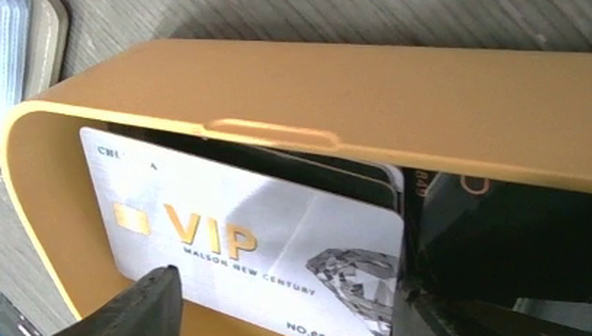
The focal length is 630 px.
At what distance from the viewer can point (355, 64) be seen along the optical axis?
0.11 metres

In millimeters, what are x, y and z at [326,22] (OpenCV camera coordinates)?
(6, -30, 132)

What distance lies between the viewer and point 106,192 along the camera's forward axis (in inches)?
6.67

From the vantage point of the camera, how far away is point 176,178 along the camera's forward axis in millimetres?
152

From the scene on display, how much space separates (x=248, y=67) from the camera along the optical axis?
0.398ft

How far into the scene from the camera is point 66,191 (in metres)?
0.17

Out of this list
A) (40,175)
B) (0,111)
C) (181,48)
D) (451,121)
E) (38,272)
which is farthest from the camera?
(38,272)

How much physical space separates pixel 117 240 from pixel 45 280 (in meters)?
0.15

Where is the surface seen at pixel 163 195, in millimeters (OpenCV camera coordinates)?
(-33, 7, 158)

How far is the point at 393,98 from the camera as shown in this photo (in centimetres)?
9.8

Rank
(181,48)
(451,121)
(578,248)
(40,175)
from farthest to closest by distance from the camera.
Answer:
1. (40,175)
2. (181,48)
3. (578,248)
4. (451,121)

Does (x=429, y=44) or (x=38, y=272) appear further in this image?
(x=38, y=272)

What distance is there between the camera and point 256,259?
15.7 centimetres

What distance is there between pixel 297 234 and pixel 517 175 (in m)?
0.07

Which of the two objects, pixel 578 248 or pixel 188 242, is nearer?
pixel 578 248

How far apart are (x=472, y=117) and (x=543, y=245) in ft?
0.13

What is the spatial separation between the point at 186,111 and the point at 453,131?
4.6 centimetres

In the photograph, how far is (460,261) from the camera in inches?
5.03

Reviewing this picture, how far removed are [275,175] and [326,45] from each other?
0.03 metres

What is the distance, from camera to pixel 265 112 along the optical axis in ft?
0.33

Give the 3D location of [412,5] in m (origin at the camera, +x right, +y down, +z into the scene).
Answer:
(0.022, -0.030, 0.119)

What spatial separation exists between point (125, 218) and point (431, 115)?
0.11 m

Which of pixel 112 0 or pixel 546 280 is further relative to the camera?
pixel 112 0
